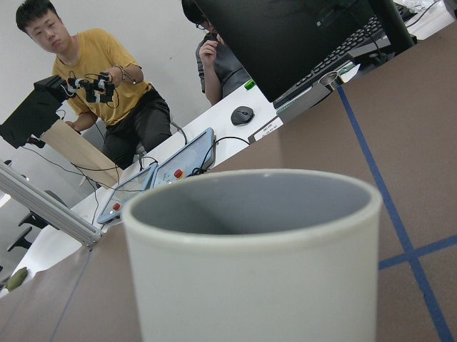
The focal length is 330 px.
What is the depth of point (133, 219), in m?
0.10
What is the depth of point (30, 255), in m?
1.89
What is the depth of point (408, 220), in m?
0.38
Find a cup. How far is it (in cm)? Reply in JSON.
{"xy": [262, 256], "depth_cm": 8.2}
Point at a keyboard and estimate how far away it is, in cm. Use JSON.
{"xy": [372, 31], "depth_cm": 79.0}
